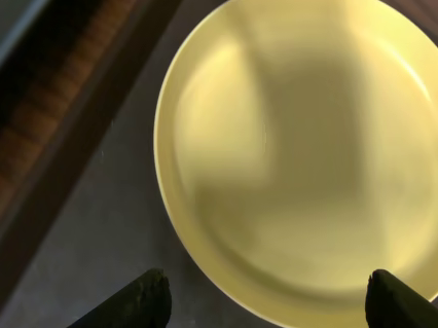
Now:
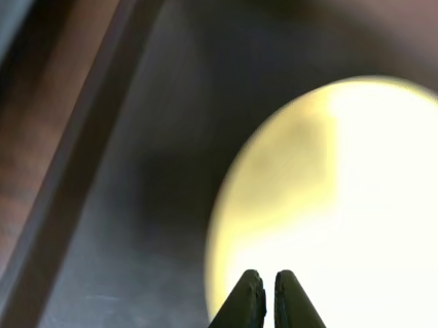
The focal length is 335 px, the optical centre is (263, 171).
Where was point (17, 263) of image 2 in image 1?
[42, 168]
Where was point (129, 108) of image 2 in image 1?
[163, 51]
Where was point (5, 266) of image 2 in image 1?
[32, 168]
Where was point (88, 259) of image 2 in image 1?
[105, 177]
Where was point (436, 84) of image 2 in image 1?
out of view
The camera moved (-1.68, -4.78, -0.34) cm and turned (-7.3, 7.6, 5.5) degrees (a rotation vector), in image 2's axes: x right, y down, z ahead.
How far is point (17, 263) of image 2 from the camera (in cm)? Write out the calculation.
Match in image 1: (42, 168)
Lens distortion: small
With the camera's turn undone = (42, 168) rotated by (7.3, -7.6, -5.5) degrees = (-31, 148)
Disparity in y = 148 - 263 = -115 px
Pixels from centre = 148 - 171 = -23 px
Depth = (focal length × move down - pixels from centre × move ahead) / disparity = (335 × (-4.78) - (-23) × (-0.34)) / (-115) = (-1601.3 - 7.82) / (-115) = -1609.12 / (-115) = 14.0 cm
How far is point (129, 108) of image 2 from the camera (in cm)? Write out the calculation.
Match in image 1: (163, 51)
Lens distortion: small
With the camera's turn undone = (163, 51) rotated by (7.3, -7.6, -5.5) degrees = (90, 6)
Disparity in y = 6 - 108 = -102 px
Pixels from centre = 6 - 171 = -165 px
Depth = (focal length × move down - pixels from centre × move ahead) / disparity = (335 × (-4.78) - (-165) × (-0.34)) / (-102) = (-1601.3 - 56.1) / (-102) = -1657.4 / (-102) = 16.2 cm
